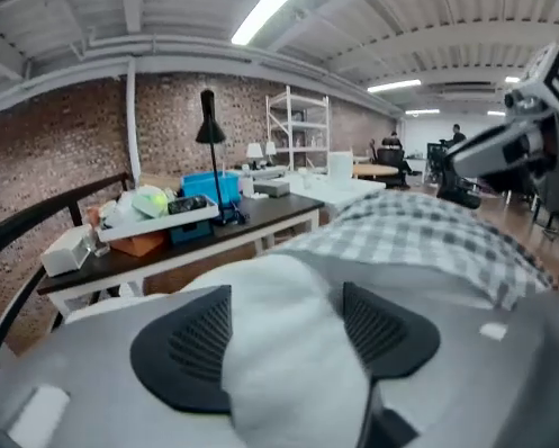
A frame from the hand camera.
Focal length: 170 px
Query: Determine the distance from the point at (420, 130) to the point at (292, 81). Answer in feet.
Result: 15.3 feet
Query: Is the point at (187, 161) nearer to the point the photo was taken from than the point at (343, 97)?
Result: yes
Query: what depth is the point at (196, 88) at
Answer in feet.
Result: 6.4 feet
